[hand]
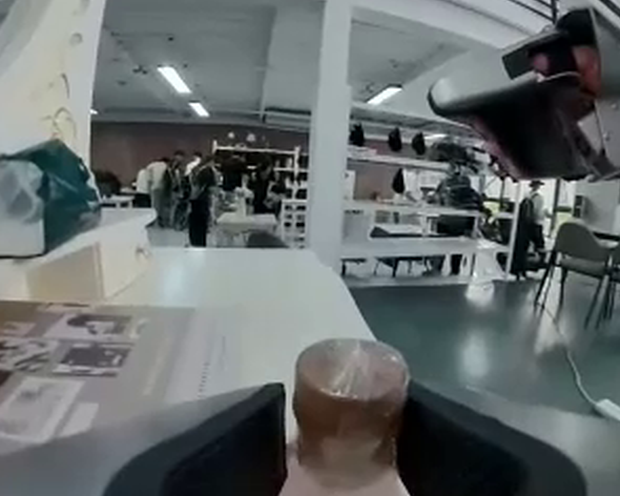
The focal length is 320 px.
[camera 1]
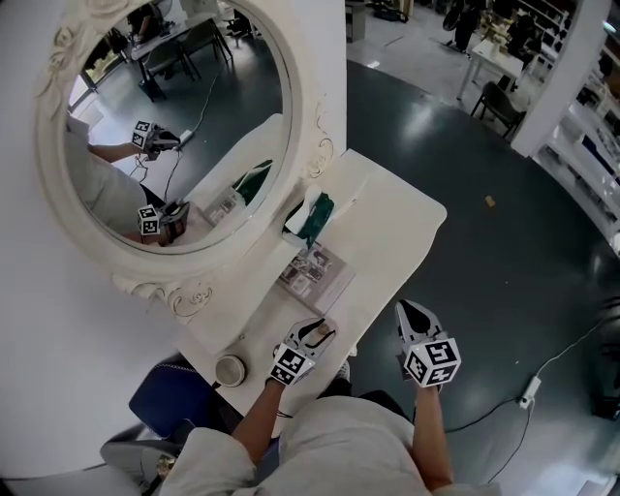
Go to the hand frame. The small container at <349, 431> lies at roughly 0.09 metres from the camera.
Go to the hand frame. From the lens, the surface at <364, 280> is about 3.08 metres away.
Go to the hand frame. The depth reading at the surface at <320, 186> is 2.35 metres.
